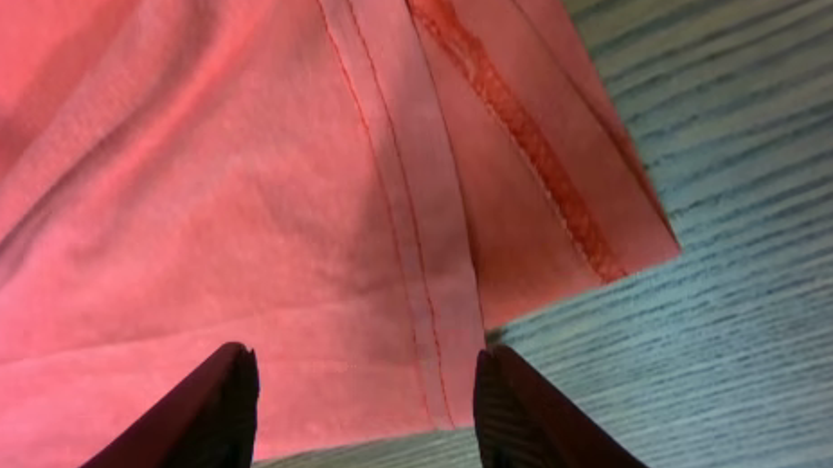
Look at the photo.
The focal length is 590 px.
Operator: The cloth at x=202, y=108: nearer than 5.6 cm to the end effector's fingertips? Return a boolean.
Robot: false
